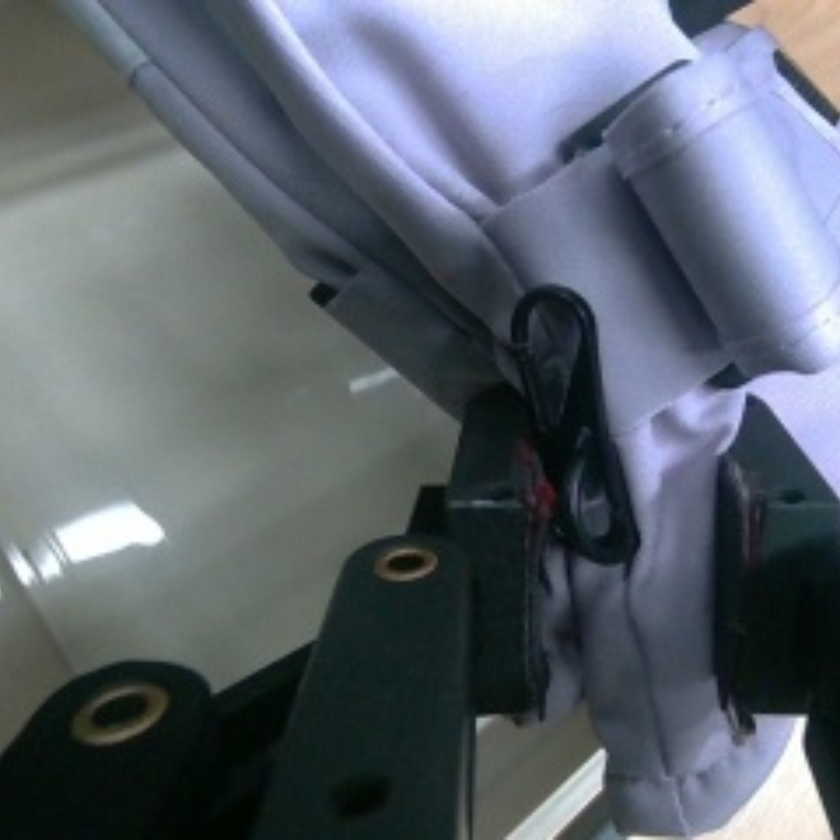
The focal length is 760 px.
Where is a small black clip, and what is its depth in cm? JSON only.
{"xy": [558, 348], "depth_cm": 8.5}
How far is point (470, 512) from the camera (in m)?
0.075
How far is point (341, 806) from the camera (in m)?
0.048
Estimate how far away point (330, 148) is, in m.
0.084
